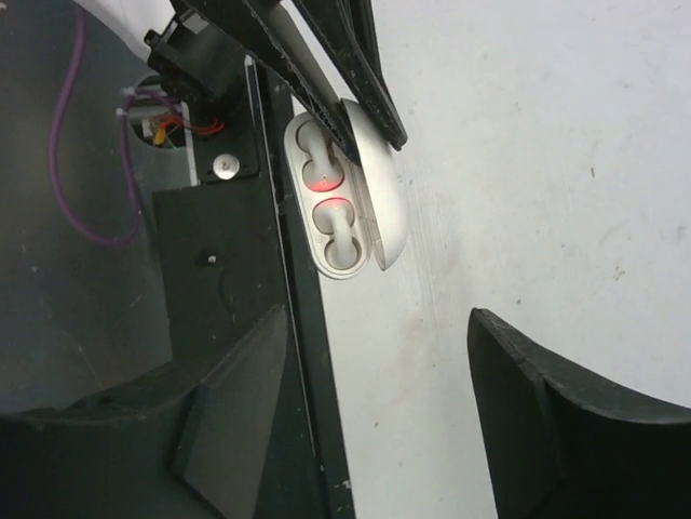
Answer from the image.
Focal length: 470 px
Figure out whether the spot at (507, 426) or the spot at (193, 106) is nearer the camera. The spot at (507, 426).
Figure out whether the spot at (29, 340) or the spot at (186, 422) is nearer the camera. The spot at (186, 422).
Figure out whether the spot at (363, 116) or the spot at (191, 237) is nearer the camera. The spot at (363, 116).
